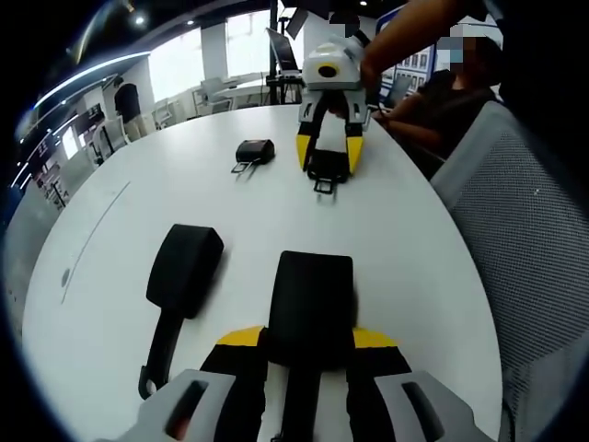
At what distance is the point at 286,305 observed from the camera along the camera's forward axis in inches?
4.19

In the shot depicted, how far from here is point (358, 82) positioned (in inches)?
7.58

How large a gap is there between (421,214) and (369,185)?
74 mm

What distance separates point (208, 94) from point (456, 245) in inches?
97.30

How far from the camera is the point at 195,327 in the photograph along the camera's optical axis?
0.119m

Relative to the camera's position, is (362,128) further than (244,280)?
Yes

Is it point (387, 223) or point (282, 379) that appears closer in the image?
point (282, 379)

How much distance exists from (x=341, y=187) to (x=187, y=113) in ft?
16.637

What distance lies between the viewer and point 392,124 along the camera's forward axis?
61.8 cm

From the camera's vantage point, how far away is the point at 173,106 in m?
2.904

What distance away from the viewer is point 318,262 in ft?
0.396

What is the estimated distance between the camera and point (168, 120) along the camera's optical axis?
2.980m

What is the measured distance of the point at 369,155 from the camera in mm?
285

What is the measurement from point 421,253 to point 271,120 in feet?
1.484

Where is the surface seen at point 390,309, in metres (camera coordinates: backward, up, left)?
(-0.128, -0.055, -0.065)

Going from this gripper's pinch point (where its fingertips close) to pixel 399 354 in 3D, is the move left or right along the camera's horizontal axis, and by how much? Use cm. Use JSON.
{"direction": "right", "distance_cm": 4.2}

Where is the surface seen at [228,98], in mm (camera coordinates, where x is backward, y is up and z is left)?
(-1599, 1485, 811)

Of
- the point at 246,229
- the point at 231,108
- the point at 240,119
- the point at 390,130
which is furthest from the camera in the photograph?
the point at 231,108

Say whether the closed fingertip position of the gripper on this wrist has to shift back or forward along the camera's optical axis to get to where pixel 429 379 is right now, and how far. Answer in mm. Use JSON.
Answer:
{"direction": "back", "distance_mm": 68}

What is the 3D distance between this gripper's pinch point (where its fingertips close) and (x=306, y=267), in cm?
4.0

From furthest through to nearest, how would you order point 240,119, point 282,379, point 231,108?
point 231,108 > point 240,119 > point 282,379

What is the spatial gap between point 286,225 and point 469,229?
0.749 feet

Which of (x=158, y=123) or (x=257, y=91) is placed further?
(x=158, y=123)

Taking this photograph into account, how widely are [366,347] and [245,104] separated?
2.545m

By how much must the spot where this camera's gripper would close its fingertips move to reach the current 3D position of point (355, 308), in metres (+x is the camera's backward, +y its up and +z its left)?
(-0.016, 0.007, -0.034)

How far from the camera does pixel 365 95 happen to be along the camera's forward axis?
0.211m

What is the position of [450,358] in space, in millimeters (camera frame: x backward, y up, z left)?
(-95, -94, -113)
